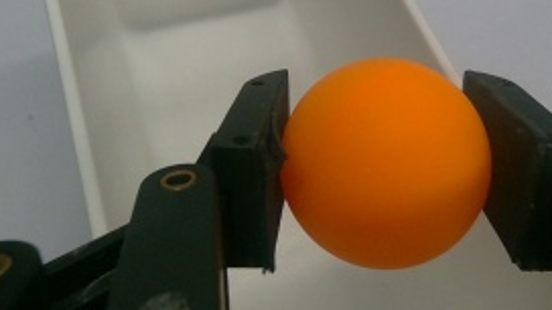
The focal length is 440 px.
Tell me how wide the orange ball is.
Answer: 0.041 m
